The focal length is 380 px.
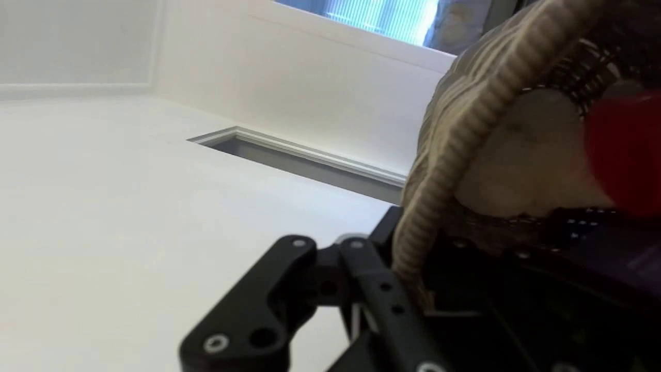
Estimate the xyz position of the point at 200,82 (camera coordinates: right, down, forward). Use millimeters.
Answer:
(-765, -604, 2178)

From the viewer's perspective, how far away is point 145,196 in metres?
0.98

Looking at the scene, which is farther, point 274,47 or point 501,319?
point 274,47

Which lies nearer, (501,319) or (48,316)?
(501,319)

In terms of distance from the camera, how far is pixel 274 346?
86mm

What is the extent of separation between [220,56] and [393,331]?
2.27 m

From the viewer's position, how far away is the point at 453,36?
8.775 ft

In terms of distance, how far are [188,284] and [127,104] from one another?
4.870 feet

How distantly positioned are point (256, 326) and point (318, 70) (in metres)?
2.12

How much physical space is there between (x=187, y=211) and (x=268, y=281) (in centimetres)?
94.2

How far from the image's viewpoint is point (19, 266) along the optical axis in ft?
2.03

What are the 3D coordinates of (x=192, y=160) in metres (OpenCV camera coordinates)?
(-0.499, -0.094, 1.343)

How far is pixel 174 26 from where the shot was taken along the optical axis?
2.08m

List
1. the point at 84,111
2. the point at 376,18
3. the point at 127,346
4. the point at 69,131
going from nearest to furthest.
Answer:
1. the point at 127,346
2. the point at 69,131
3. the point at 84,111
4. the point at 376,18

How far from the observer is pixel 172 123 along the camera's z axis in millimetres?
1736

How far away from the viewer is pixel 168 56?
214.5cm

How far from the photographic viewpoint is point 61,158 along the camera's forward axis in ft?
3.46

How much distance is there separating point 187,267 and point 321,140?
156.4 cm

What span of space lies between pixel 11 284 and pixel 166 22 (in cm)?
188.5

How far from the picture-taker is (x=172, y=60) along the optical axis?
2.15 meters

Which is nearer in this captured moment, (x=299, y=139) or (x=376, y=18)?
(x=299, y=139)

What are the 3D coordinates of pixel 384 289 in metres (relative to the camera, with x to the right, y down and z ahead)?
(0.013, 0.026, 0.096)

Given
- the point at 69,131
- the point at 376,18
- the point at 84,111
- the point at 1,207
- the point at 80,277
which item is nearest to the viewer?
the point at 80,277
